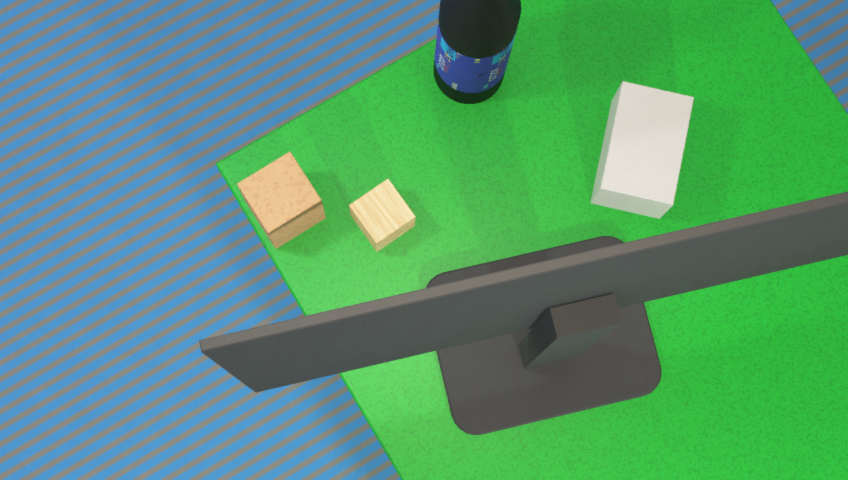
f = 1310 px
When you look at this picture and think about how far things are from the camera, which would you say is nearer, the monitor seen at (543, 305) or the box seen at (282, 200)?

the monitor

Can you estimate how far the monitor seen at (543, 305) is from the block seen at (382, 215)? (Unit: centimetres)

31 centimetres

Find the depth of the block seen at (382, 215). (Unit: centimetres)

132 centimetres

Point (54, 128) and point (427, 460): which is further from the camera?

point (54, 128)

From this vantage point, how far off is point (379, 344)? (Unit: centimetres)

105 centimetres

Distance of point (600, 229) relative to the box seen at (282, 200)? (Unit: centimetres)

34 centimetres

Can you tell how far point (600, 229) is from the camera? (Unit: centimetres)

137 centimetres

